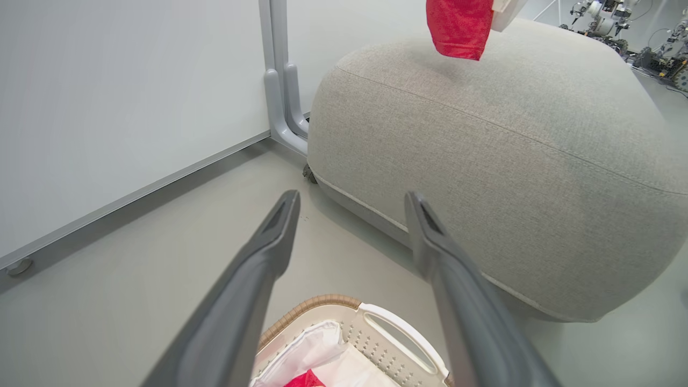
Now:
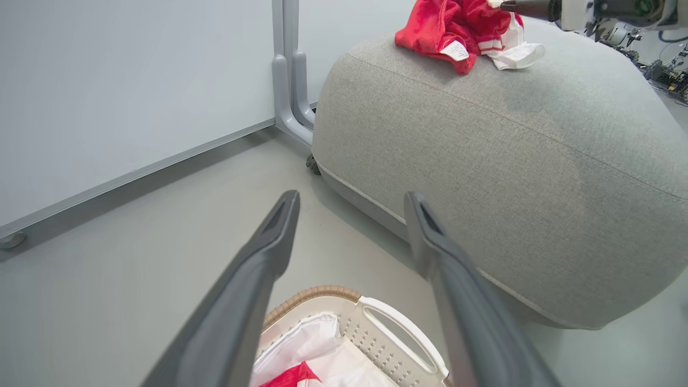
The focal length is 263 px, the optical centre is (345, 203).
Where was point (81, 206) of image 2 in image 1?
[85, 228]
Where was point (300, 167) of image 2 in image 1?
[297, 177]
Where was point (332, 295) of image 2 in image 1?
[334, 304]
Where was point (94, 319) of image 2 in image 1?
[104, 338]
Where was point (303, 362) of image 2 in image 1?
[309, 370]
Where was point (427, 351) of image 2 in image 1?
[427, 353]
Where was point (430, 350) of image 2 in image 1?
[430, 352]
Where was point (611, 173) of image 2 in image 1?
[595, 170]
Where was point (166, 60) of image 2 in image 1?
[160, 82]
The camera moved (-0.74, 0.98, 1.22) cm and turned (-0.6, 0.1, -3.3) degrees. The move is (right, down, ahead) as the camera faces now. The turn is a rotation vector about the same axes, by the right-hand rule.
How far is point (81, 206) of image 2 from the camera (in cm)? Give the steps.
Match in image 1: (85, 228)
Lens distortion: too large to triangulate
Depth ≈ 52.5 cm
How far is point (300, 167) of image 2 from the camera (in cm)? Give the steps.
Match in image 1: (297, 177)
Lens distortion: small
Without the rotation = (297, 177) rotated by (0.6, -0.1, 3.3) degrees = (298, 171)
Disparity in y = 171 - 167 = 4 px, too small to triangulate
Depth ≈ 72.2 cm
